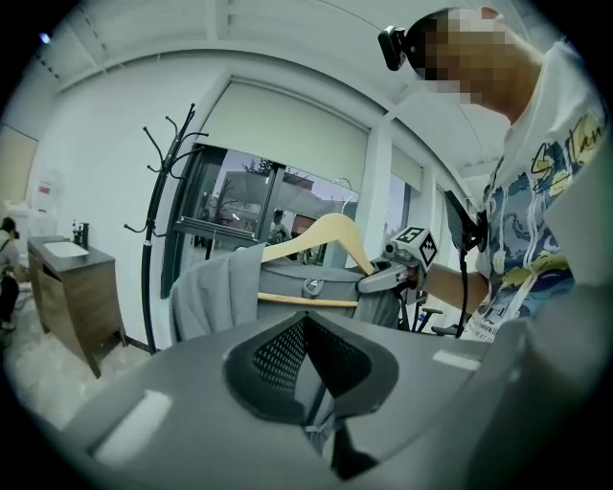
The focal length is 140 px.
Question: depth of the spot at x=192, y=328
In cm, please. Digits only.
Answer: 14.9

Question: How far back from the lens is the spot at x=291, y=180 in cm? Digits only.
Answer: 125.1

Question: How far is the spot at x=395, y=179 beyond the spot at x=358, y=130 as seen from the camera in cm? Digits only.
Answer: 42.0

